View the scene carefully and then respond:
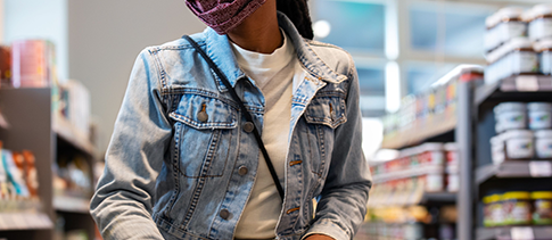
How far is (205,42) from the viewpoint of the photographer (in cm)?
180

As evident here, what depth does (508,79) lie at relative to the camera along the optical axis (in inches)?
161

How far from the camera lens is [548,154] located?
165 inches

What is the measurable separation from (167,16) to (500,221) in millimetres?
4826

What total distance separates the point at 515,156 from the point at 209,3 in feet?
9.29

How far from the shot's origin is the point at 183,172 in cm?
167

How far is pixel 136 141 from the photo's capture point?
160 centimetres

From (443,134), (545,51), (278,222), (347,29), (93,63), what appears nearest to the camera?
(278,222)

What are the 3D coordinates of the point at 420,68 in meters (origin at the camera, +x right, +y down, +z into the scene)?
(1.94, -0.69, 11.26)

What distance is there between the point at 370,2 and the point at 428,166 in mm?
6356

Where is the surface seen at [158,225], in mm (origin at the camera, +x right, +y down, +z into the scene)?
(-238, 215, 1683)

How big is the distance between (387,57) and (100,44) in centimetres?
422

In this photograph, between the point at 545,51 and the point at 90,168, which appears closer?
the point at 545,51

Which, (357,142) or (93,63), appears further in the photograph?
(93,63)

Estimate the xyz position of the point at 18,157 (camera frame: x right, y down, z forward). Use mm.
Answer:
(-1184, 173, 3782)

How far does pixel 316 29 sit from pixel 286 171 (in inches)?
342

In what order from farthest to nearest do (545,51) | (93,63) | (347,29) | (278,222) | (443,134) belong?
(347,29), (93,63), (443,134), (545,51), (278,222)

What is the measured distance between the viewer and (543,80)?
4.08 metres

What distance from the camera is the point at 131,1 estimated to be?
323 inches

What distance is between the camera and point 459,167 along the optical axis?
476 centimetres

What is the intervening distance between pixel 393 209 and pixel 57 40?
3293 millimetres

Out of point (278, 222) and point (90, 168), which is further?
point (90, 168)

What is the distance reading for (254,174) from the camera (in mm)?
1663
